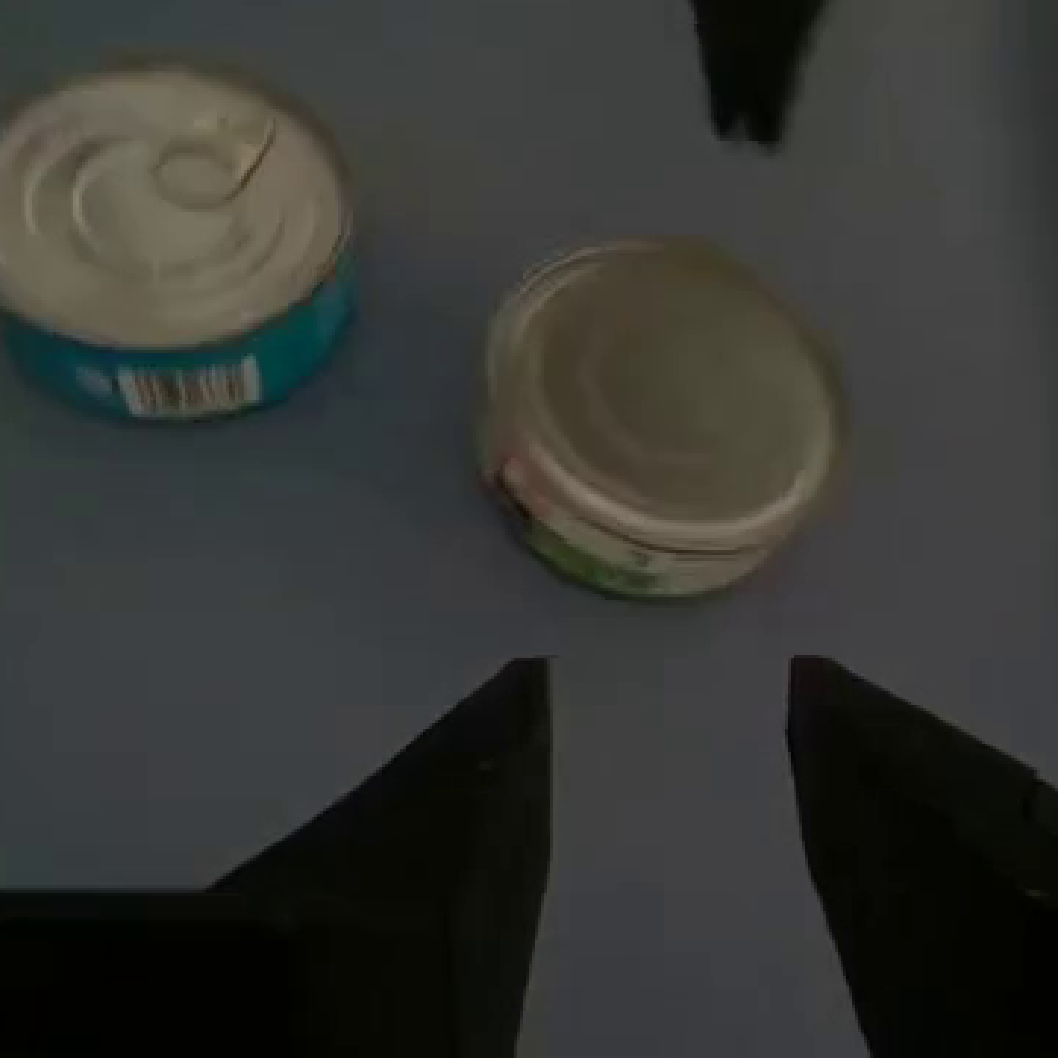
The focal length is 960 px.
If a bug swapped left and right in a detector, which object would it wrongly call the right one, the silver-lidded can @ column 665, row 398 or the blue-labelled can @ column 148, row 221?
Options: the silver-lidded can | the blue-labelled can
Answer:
the blue-labelled can
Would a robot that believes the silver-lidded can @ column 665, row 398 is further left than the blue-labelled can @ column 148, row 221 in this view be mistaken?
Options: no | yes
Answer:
yes
